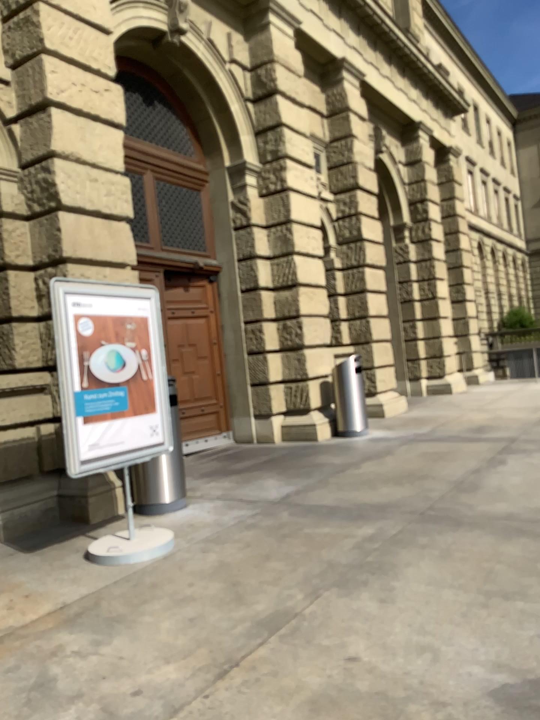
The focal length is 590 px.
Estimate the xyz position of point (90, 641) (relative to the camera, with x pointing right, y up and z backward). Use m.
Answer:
(-0.92, -1.48, -3.03)

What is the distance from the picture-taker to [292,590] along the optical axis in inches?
134

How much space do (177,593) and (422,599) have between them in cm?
144

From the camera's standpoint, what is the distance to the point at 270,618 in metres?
3.07

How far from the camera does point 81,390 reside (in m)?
4.32

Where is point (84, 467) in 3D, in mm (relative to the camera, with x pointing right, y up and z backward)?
(-1337, -832, -4285)

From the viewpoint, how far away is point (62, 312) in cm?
418

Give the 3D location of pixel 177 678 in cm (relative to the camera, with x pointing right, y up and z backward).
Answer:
(-40, -143, -260)

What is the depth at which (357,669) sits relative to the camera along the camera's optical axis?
2527mm

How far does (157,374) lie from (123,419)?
20.3 inches

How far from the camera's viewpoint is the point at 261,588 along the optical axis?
3496 mm

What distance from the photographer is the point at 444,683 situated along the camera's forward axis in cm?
237

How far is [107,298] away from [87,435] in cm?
106

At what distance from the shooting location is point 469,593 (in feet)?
10.3

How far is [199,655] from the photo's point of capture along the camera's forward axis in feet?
9.09
